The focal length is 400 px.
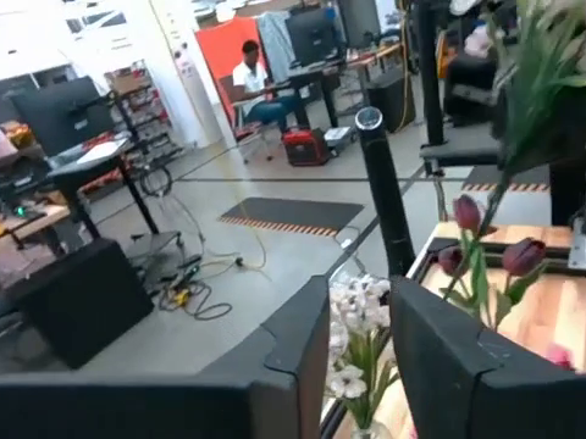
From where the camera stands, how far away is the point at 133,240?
387.6 cm

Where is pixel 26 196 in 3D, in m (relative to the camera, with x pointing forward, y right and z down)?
(2.964, -1.897, -0.161)

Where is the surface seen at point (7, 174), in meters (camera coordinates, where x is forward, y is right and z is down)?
(3.332, -2.272, -0.356)

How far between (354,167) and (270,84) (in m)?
1.56

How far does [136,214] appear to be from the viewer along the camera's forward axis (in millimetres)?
4610

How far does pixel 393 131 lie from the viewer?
4.42 meters

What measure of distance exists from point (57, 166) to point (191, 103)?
3169mm

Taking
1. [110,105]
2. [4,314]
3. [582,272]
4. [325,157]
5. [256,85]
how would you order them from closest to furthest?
1. [582,272]
2. [4,314]
3. [110,105]
4. [325,157]
5. [256,85]

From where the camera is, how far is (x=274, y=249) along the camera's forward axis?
10.058 ft

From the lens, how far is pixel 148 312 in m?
2.83

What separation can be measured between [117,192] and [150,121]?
1.16m

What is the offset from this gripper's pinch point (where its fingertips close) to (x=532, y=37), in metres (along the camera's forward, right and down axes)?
(0.127, 0.131, -0.135)

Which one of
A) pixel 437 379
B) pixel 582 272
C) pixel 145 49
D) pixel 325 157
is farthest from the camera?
pixel 145 49

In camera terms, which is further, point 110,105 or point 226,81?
point 226,81

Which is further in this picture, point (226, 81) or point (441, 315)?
point (226, 81)

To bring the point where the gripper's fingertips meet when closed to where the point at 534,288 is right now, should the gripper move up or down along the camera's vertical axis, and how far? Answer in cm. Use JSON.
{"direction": "down", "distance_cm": 11.6}

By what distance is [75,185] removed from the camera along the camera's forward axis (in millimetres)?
3095

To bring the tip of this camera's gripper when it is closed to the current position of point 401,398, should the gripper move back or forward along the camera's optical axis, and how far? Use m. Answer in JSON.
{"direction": "forward", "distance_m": 0.522}

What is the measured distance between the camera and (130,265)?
2.69 meters

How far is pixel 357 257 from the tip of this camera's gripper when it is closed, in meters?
2.53

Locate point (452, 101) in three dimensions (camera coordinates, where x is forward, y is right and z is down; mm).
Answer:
(349, 145, -107)

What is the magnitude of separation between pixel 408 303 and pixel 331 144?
4382 mm

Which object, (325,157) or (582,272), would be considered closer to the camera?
(582,272)

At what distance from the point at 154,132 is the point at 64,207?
3.67 metres

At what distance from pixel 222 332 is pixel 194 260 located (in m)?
1.04

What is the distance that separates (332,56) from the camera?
4.04m

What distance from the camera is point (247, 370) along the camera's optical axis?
6.0cm
